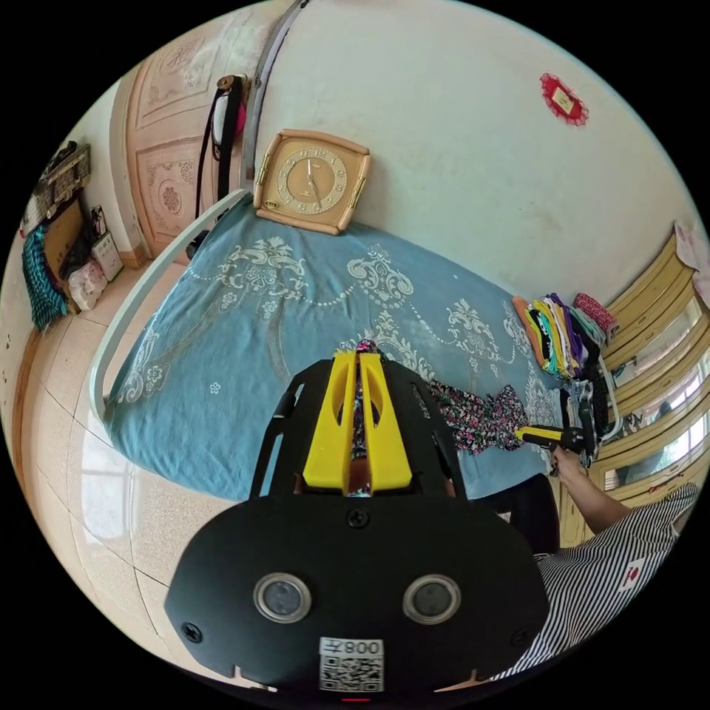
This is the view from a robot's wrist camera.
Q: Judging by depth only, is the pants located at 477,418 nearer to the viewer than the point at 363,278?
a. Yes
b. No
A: a.
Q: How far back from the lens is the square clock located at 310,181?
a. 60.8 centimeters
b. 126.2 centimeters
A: a.
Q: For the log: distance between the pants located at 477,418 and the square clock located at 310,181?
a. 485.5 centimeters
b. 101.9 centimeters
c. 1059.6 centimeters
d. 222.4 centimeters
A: b.
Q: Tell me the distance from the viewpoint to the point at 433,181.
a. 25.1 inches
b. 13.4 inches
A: a.
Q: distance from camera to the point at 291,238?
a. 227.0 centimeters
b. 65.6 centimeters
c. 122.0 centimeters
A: b.
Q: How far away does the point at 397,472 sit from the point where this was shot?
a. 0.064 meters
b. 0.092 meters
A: a.
